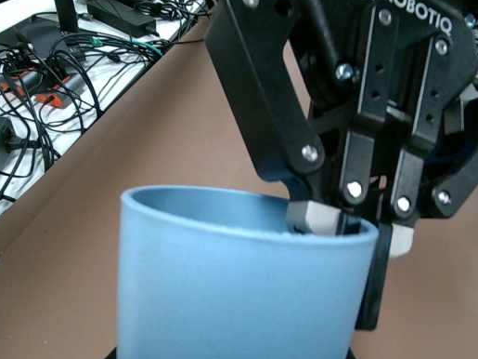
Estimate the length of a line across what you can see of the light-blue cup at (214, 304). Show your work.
Actual size ~ 6.9 cm
Edges: (118, 303), (358, 306)
Size in pixels = sqrt((358 - 118)**2 + (306 - 303)**2) = 240 px
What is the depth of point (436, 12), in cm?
15.2
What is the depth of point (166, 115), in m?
0.764
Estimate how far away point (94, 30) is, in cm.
99.2
